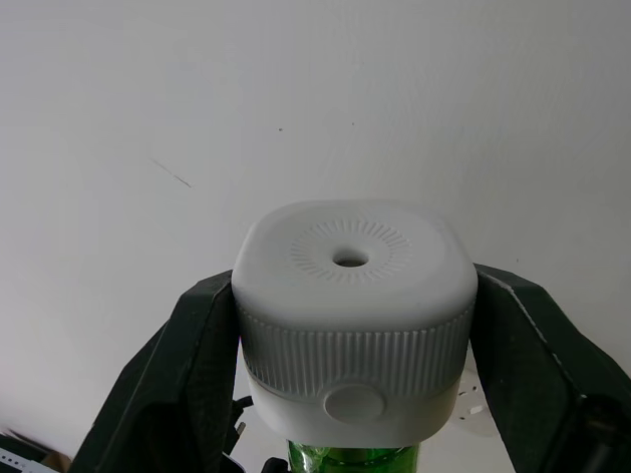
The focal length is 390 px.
Question: i need the depth for the spot at <383, 329>
Measure in m.
Answer: 0.074

Question: What distance is there between the spot at <504, 357> and the spot at <406, 448>? Measure in m.
Answer: 0.035

Question: What is the distance between the camera and the spot at <384, 331>? Measure in m.
Answer: 0.074

Question: Say the depth of the spot at <406, 448>. Measure in m.
Answer: 0.090

Question: Is the spot at <481, 370> less than 0.16 m from the camera? True or false?
Answer: True.

Question: Depth estimate for the spot at <551, 452>, please. Measure in m.
Answer: 0.063

Question: what depth is the spot at <504, 357> at
Measure in m.
Answer: 0.073

Question: Please report the distance between the lens and the spot at <294, 320>. Measure in m.
Answer: 0.075

